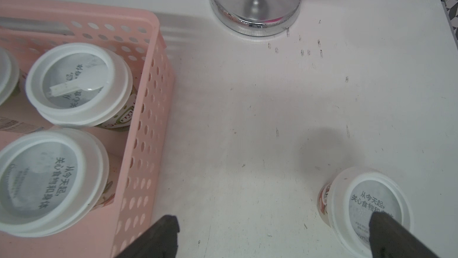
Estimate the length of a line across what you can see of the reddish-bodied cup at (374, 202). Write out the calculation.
Real size ≈ 7.0 cm
Edges: (335, 231), (398, 185)
Size in pixels = √((398 - 335)² + (231 - 185)²) = 78 px
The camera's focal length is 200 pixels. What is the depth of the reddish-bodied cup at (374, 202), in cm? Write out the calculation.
Depth = focal length · real size / size in pixels = 200 · 7.0 / 78 = 17.9 cm
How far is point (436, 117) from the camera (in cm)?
30.5
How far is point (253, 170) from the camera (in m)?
0.240
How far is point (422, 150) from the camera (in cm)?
28.4
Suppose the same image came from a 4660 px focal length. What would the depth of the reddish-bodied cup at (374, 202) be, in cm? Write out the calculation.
Depth = focal length · real size / size in pixels = 4660 · 7.0 / 78 = 418.2 cm
